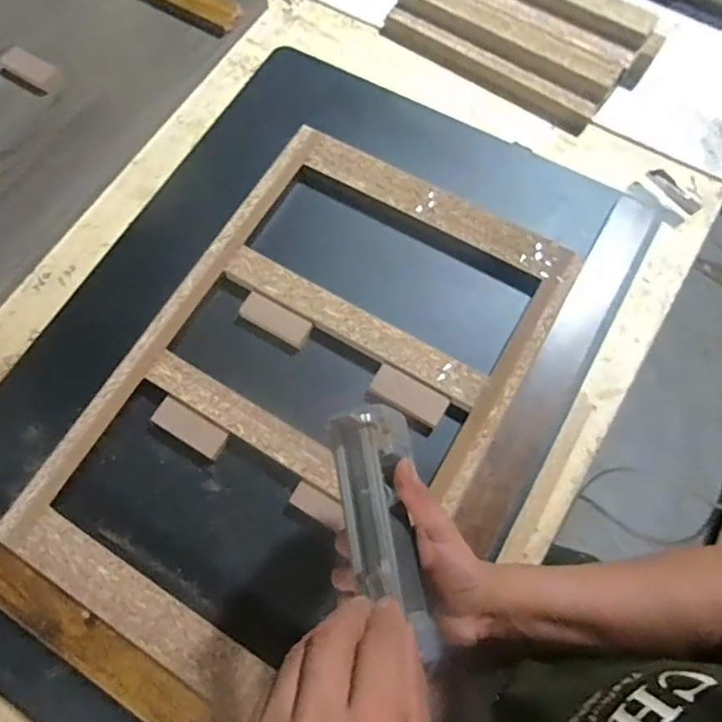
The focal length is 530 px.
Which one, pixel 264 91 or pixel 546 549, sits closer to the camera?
pixel 546 549

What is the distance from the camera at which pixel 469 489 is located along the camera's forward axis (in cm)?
51.7

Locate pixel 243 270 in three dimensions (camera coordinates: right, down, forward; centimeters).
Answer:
(-13.2, -10.1, 59.2)

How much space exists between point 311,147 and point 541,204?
0.28 metres

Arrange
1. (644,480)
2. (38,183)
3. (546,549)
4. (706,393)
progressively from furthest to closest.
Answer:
(706,393), (644,480), (38,183), (546,549)

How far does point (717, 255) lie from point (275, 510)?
64.58 inches

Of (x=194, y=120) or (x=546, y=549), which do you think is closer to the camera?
(x=546, y=549)

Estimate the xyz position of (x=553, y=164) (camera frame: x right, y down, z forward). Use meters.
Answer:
(0.237, -0.243, 0.669)

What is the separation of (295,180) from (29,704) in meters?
0.61

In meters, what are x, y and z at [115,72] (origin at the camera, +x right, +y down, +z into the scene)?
(-0.341, -0.399, 0.728)

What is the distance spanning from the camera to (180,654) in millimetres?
469

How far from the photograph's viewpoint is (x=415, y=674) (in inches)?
9.41

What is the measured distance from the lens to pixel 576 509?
1.35m

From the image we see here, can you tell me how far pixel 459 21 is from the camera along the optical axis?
71.9 cm

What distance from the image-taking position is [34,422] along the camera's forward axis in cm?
56.5

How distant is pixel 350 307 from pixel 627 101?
49.1 cm

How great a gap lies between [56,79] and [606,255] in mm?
749

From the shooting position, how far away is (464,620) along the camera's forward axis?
1.175 feet

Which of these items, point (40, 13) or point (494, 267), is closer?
point (494, 267)

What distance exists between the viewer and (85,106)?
2.351 ft

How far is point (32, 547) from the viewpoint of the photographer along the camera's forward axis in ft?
1.64

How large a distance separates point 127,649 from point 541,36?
2.759ft

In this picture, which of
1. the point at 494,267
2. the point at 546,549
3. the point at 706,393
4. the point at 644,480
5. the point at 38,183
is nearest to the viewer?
the point at 546,549
